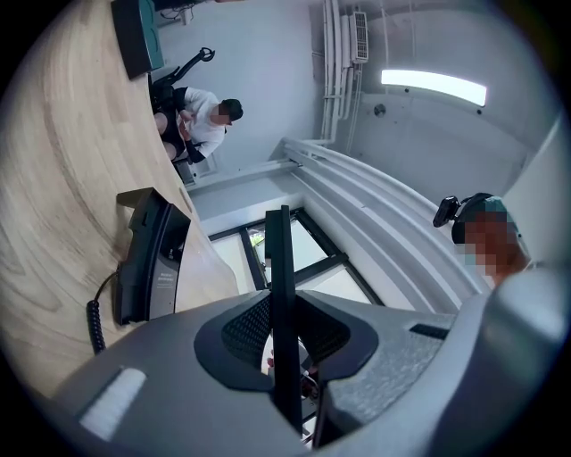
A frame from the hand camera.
Which is nearer to the camera, would you say: the spot at column 286, row 101 or the spot at column 277, row 242?
spot at column 277, row 242
Depth estimate for the spot at column 339, row 153, please. In m, please. Digits only.
1.26
Relative to the camera, is the spot at column 356, row 248 farther off than the spot at column 165, row 187? True or false?
True
If I'm looking through this camera, how far away is the spot at column 270, row 201? In m, please. Digits only.
1.63
What's the distance between the spot at column 239, row 153 and the spot at column 286, row 101? In m, please. Digits only.
1.19
